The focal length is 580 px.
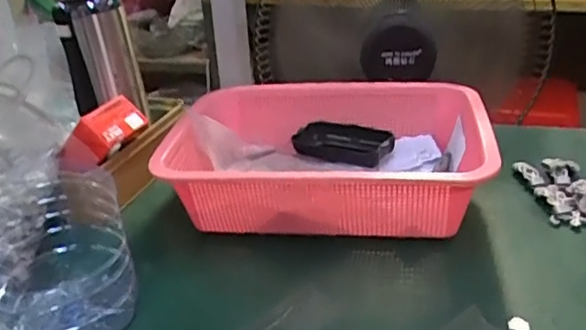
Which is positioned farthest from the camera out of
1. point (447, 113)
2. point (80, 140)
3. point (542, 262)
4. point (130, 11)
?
point (130, 11)

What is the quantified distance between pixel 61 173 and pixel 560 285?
453 mm

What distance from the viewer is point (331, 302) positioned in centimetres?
45.6

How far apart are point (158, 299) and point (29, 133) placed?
0.22 metres

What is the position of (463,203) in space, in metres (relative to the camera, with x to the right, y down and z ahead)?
(0.139, 0.032, 0.474)

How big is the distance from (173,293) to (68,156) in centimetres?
18.6

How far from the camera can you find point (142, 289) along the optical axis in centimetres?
47.3

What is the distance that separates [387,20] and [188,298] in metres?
0.44

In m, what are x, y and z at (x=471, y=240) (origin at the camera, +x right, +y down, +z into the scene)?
(0.156, 0.066, 0.509)

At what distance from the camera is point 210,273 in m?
0.50

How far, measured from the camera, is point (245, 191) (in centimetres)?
49.5

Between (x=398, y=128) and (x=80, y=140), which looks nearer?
(x=80, y=140)

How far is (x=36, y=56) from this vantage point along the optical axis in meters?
0.63

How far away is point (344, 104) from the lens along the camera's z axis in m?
0.65

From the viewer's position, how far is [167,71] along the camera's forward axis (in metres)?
1.72

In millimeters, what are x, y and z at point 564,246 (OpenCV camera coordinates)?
(234, 71, 503)

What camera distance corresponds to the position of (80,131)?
0.55 m

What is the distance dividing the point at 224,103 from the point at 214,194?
16.5cm

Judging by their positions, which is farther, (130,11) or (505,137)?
(130,11)

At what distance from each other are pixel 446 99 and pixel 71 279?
0.41 m

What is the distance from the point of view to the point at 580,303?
442mm

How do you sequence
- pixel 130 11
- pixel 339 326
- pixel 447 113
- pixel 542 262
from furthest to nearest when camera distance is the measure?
1. pixel 130 11
2. pixel 447 113
3. pixel 542 262
4. pixel 339 326
